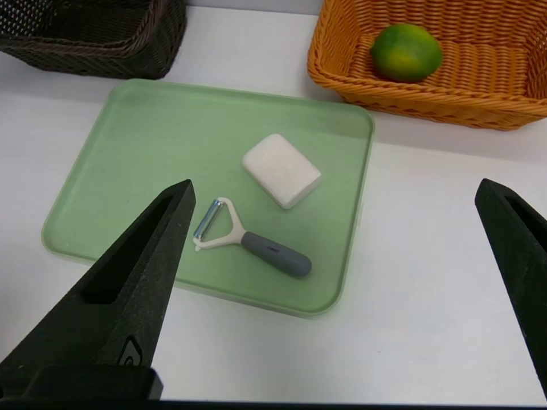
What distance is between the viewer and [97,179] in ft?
1.677

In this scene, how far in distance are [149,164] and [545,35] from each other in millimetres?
526

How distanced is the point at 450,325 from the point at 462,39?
1.222 ft

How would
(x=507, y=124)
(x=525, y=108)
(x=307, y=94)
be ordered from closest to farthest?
(x=525, y=108), (x=507, y=124), (x=307, y=94)

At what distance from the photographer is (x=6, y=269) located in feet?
1.595

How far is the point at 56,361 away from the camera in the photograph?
0.064 metres

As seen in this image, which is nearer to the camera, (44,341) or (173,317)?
(44,341)

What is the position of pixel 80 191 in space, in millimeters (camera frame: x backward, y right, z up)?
(-509, -254, 18)

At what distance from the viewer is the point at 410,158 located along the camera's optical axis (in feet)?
1.450

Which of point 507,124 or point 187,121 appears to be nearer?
point 507,124

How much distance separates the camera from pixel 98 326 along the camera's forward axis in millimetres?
70

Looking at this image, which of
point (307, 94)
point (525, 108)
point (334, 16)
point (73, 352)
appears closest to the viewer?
point (73, 352)

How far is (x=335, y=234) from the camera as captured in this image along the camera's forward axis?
0.420m

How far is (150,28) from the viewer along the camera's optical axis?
0.464 meters

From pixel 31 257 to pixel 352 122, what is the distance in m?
0.441

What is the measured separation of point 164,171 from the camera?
49.6cm

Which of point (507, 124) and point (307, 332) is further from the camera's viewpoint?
point (507, 124)

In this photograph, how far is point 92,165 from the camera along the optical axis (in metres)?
0.522

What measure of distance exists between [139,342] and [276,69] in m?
0.506

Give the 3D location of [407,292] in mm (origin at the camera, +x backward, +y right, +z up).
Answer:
(-382, 143, -94)

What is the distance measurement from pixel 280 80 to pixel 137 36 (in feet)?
0.618

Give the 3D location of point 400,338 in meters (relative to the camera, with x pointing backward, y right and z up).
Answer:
(-0.366, 0.130, -0.136)

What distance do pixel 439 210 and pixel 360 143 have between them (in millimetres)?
126
